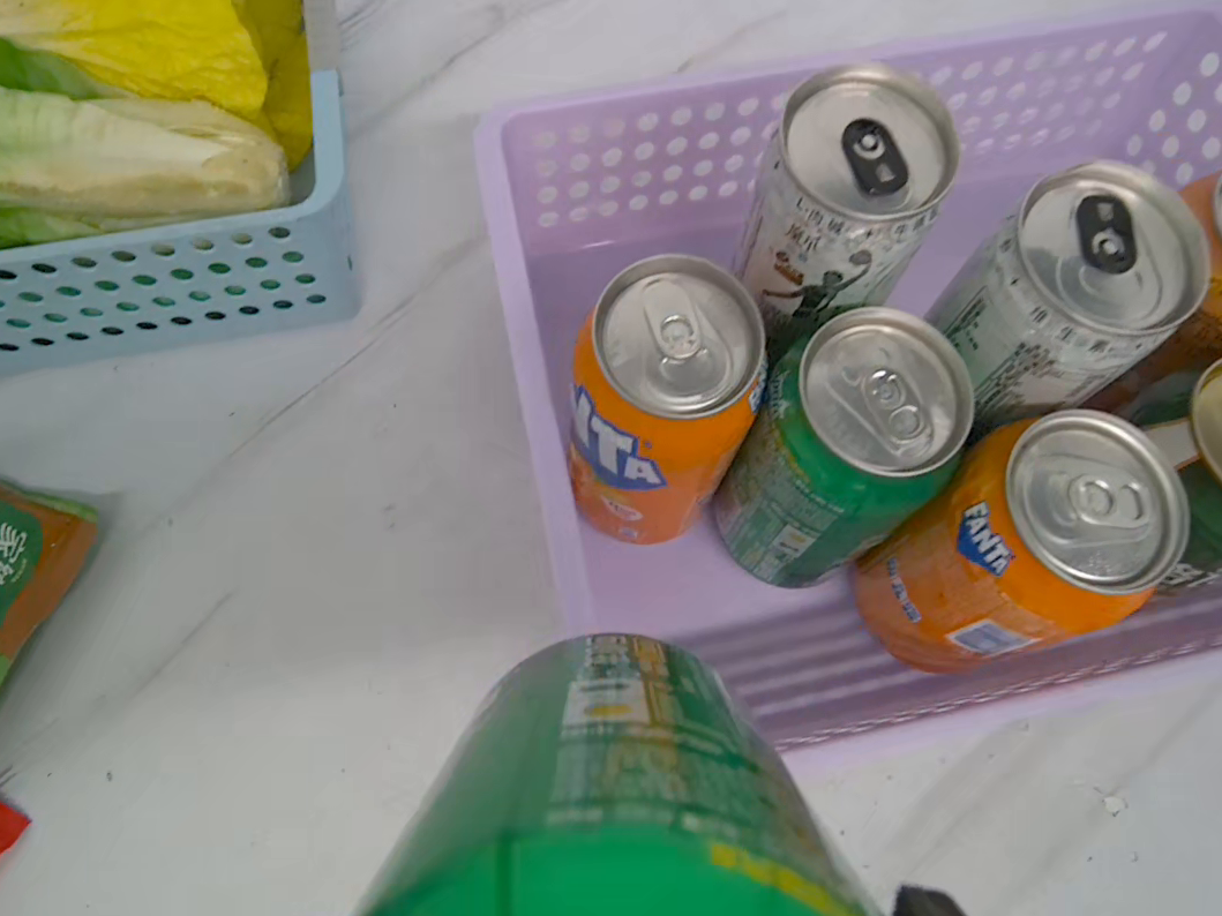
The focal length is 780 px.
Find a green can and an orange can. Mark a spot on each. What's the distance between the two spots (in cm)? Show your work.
Green can: pixel (848, 455), depth ≈ 23.0 cm
Orange can: pixel (672, 353), depth ≈ 23.9 cm
Gap across the image ≈ 5.9 cm
Depth gap = 23.9 - 23.0 = 0.9 cm
Distance = sqrt(gap across the image^2 + depth gap^2) = sqrt(5.9^2 + 0.9^2) = 6.0 cm
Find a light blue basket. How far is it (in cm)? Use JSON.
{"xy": [80, 286], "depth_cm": 30.4}
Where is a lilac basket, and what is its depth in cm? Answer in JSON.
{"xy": [617, 175], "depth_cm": 34.6}
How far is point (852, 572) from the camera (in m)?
0.332
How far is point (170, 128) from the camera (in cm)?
31.1
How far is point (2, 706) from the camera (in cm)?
31.0
